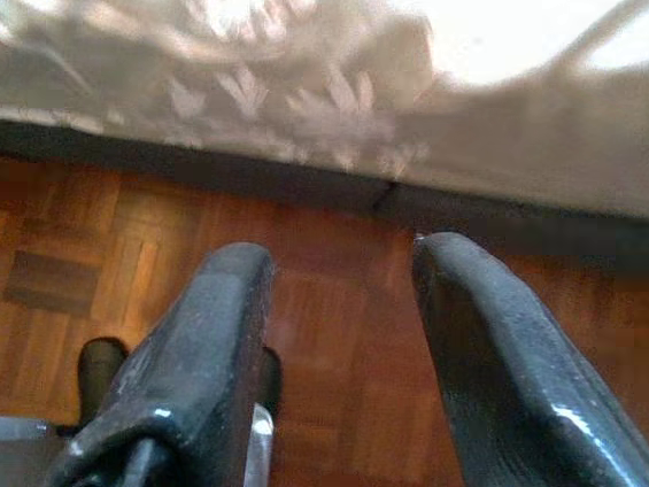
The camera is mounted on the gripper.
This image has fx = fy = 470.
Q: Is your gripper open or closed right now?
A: Open
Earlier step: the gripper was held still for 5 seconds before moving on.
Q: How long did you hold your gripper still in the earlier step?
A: 5 seconds
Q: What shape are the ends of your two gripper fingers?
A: Rounded and tapered
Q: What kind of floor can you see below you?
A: It is a reddish-brown wooden parquet floor.
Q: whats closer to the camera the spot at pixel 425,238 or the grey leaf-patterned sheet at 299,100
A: spot at pixel 425,238
